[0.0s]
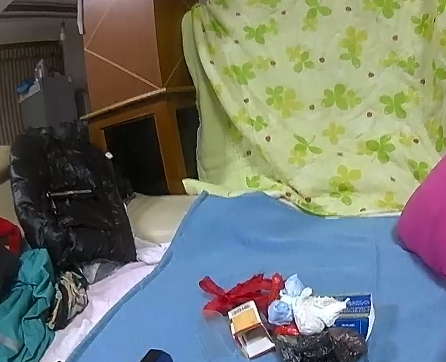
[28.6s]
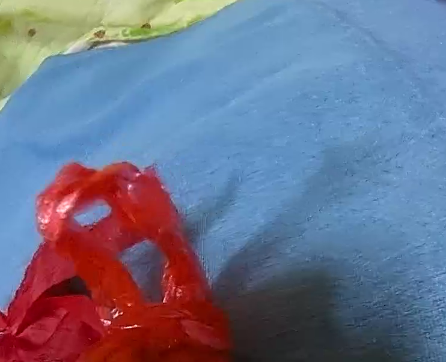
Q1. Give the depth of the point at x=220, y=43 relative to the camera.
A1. 339 mm.

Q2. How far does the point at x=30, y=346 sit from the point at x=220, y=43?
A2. 299 mm.

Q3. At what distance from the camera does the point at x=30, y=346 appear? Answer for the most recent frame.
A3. 161 mm.

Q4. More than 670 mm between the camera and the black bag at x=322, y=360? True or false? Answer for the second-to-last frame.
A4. False.

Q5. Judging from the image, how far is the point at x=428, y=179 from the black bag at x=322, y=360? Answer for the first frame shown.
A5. 457 mm.

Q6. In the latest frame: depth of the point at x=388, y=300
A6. 107 mm.

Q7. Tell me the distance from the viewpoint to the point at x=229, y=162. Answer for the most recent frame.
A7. 204 mm.

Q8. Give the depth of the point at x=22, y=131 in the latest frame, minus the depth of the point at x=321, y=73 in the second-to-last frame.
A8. -698 mm.

